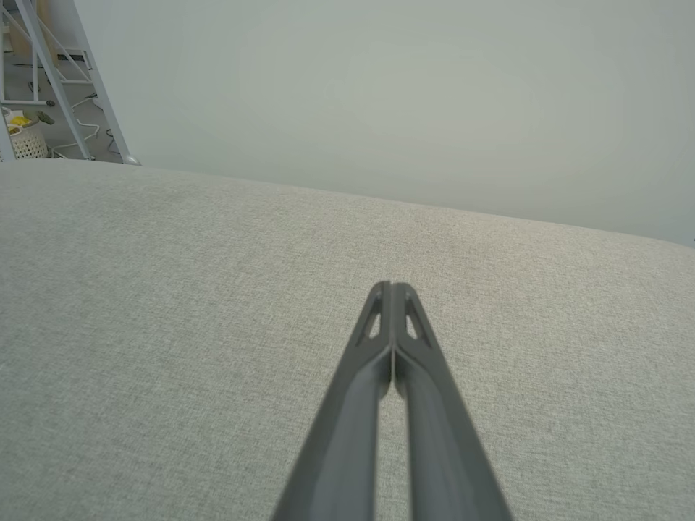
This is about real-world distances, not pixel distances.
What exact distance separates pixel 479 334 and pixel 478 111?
405mm

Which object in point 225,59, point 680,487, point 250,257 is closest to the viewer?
point 680,487

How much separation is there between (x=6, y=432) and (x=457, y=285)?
1.077 ft

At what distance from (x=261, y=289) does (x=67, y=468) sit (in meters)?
0.161

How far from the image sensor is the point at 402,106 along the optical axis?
0.564m

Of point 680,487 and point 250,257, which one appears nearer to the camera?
point 680,487

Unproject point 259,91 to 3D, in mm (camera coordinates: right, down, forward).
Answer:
(-153, -296, 631)

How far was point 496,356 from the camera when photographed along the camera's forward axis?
0.828 feet

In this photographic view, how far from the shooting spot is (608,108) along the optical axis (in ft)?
1.545

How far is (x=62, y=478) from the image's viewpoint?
0.661ft

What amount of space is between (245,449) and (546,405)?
0.192 m

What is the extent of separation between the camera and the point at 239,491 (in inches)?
7.61

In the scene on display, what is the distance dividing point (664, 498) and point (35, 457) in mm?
361

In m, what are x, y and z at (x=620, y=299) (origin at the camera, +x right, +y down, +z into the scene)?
(0.252, 0.037, 0.304)

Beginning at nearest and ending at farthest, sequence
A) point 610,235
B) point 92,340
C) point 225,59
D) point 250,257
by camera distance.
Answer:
point 92,340, point 250,257, point 610,235, point 225,59

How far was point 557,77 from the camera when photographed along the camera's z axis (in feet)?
1.540

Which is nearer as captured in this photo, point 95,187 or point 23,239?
point 23,239

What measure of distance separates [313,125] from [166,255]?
39.2 cm

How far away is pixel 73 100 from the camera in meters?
1.998

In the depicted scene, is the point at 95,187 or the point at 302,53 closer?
the point at 95,187

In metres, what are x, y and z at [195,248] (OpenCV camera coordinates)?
(-0.143, -0.011, 0.349)

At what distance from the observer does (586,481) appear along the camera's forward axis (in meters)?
0.189

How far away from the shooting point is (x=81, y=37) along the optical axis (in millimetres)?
676
